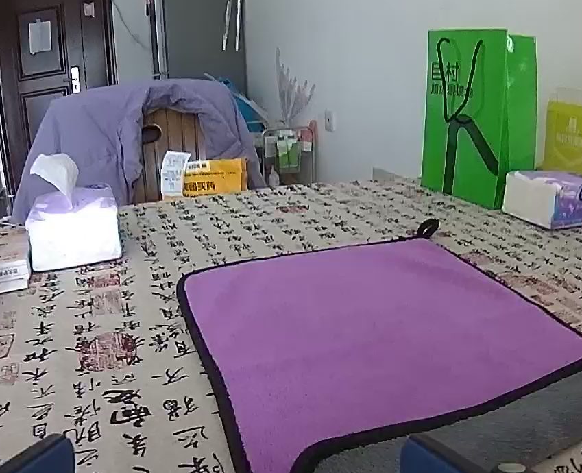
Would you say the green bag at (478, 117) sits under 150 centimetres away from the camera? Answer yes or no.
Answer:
Yes.
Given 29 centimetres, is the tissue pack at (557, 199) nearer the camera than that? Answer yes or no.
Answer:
No.
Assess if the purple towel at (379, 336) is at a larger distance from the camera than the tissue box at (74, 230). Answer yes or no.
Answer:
No.
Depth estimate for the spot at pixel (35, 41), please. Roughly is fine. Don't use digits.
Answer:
Four hundred twenty-one centimetres.
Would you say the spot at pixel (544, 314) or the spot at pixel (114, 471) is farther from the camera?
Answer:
The spot at pixel (544, 314).
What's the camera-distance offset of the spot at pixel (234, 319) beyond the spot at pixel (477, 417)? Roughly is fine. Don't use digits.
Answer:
Fifteen centimetres.
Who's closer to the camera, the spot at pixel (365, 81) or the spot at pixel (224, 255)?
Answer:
The spot at pixel (224, 255).
